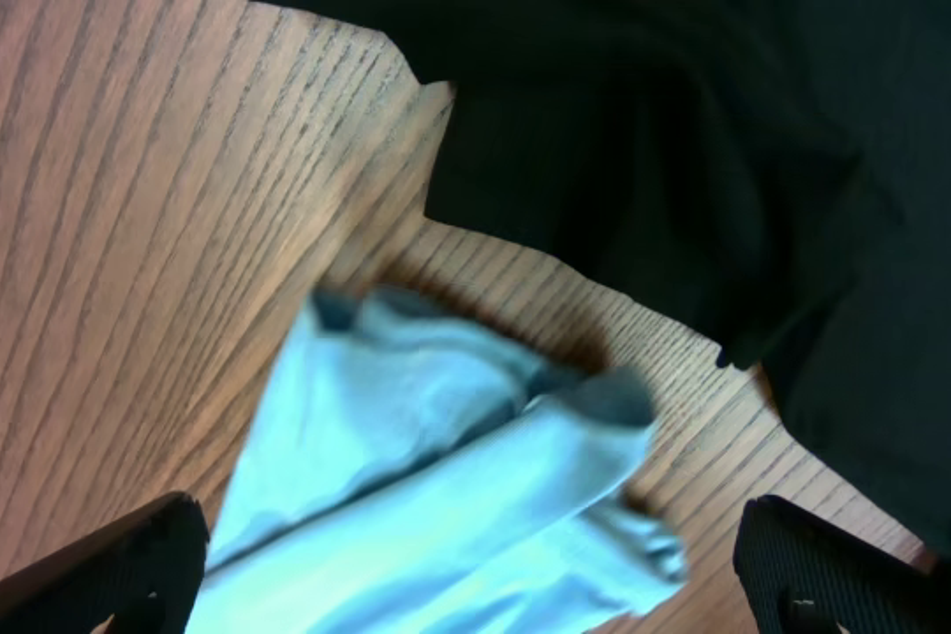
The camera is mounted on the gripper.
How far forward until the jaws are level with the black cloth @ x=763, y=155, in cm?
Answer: 9.2 cm or so.
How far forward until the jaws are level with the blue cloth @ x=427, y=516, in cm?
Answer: 9.4 cm or so.
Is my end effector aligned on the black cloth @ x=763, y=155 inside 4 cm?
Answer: No.
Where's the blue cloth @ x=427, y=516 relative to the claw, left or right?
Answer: For the blue cloth @ x=427, y=516, it's left.
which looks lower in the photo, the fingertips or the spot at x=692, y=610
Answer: In the photo, the spot at x=692, y=610 appears lower than the fingertips.
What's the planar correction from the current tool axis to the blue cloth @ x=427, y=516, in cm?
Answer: To center the blue cloth @ x=427, y=516 on the tool axis, the gripper moves 1.7 cm left and 8.9 cm down.
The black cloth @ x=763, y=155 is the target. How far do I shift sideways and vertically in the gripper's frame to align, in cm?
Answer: It's 8.1 cm right and 4.6 cm up in the gripper's frame.
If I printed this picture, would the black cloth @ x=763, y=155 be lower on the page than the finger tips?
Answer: No.
